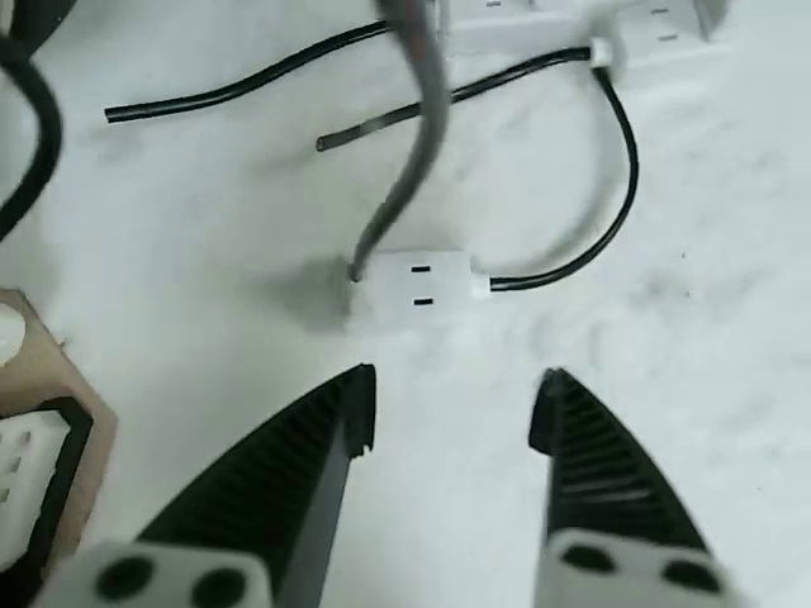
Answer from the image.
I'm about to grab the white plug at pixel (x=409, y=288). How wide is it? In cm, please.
2.8cm

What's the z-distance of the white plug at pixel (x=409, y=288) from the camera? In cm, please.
22.1cm

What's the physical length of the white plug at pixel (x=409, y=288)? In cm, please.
5.3cm

